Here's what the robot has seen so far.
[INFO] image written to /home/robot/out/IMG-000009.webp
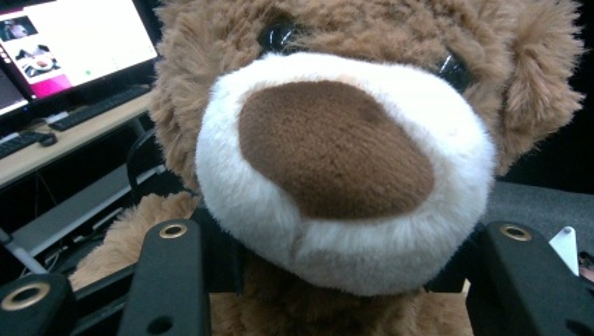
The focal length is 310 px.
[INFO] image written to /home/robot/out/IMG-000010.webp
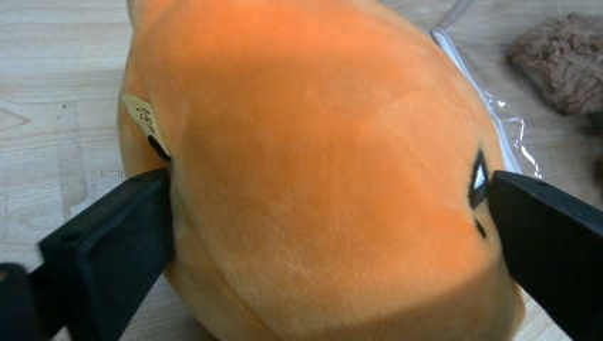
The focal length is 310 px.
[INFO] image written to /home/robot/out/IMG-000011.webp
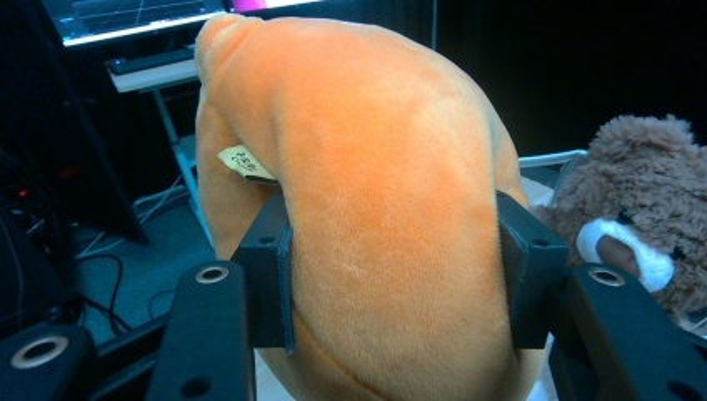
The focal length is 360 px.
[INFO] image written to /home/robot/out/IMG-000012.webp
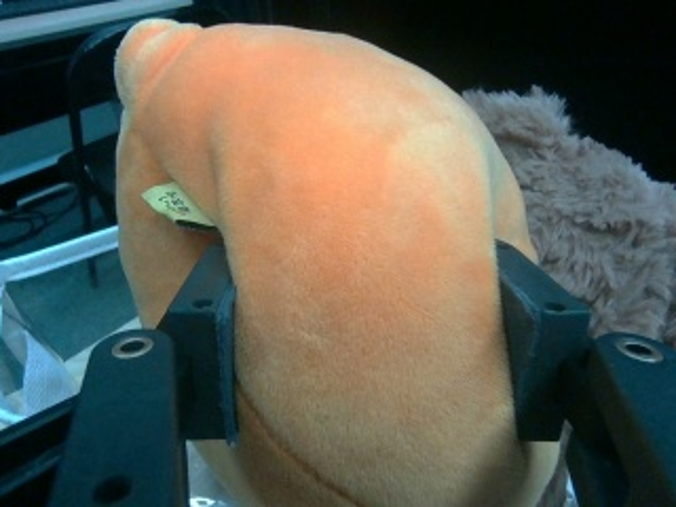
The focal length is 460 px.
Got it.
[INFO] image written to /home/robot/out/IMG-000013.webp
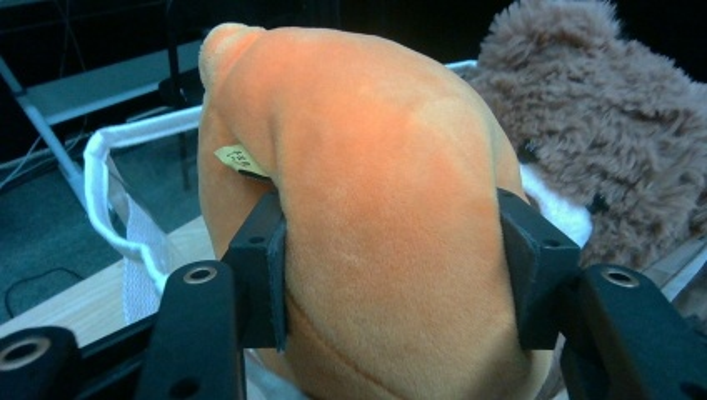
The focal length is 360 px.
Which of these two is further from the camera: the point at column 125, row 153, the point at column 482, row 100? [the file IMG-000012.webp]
The point at column 482, row 100.
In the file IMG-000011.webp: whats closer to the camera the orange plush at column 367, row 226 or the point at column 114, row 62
The orange plush at column 367, row 226.
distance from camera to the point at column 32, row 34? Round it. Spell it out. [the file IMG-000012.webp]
Three feet.
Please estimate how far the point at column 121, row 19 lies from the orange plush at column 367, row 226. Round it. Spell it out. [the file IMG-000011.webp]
Six feet.
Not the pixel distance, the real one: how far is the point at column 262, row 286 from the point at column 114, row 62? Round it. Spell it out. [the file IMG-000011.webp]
Five feet.
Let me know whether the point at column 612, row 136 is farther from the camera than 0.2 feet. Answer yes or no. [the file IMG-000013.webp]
Yes.
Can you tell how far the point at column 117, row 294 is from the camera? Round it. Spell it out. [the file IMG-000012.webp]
Five feet.
